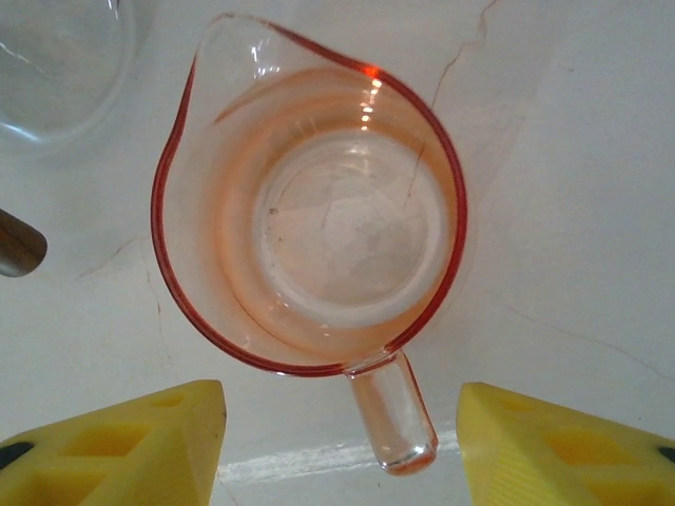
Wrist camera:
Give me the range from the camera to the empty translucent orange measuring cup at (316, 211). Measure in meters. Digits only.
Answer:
0.181
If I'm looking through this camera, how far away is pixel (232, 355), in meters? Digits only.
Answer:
0.178
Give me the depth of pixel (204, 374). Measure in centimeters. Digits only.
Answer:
19.1
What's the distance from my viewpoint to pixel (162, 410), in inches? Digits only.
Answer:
2.9
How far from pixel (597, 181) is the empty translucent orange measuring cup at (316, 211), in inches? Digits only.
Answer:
4.5
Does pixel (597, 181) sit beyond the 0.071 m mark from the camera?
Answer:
Yes
